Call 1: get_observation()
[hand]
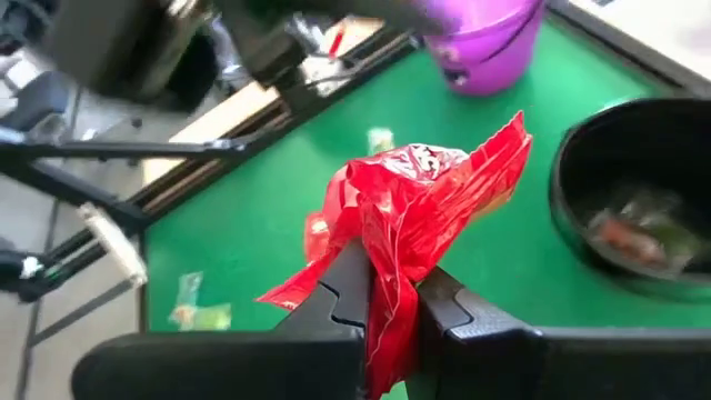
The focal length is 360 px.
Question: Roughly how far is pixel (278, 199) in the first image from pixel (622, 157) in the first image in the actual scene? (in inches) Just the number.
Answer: 16.4

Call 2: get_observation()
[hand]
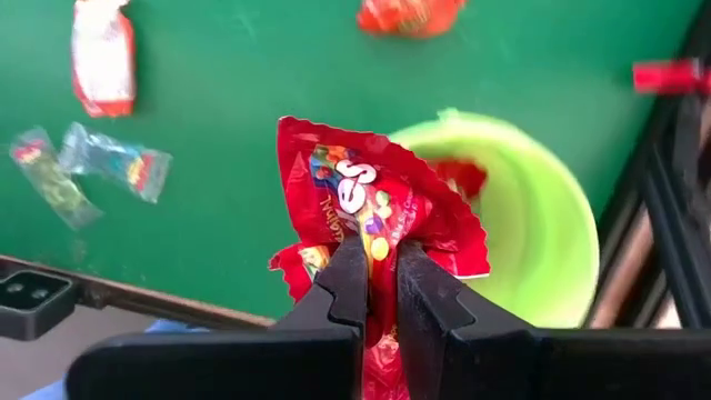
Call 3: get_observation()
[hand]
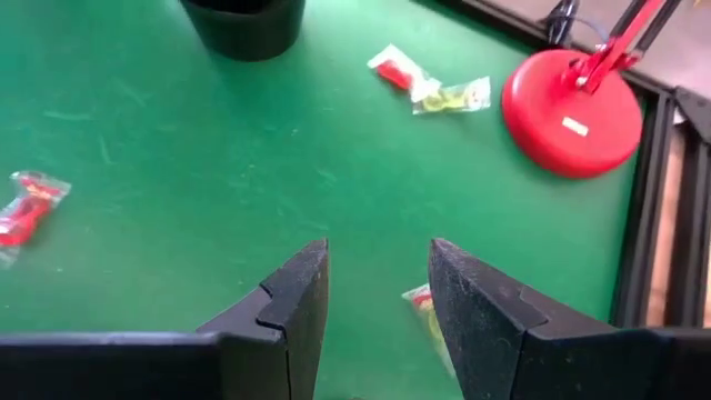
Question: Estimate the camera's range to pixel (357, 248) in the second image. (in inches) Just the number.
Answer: 3.8

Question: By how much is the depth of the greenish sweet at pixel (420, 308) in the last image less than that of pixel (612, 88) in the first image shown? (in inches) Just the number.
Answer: 3.9

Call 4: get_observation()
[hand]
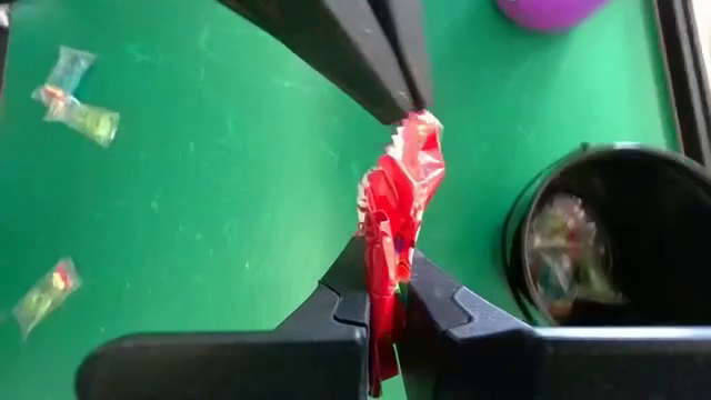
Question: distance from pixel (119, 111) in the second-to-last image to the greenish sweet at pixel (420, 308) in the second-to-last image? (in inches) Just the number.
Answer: 12.9

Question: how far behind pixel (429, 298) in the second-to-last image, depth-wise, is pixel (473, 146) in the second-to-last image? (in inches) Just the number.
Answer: 2.3

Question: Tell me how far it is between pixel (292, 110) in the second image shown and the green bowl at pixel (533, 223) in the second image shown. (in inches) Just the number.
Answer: 7.1

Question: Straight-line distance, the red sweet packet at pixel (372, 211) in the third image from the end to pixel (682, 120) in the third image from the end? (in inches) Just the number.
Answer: 10.9

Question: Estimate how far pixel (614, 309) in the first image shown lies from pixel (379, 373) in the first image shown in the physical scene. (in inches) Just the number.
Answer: 13.3

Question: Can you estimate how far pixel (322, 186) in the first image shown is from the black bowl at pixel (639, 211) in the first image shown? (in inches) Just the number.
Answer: 14.1

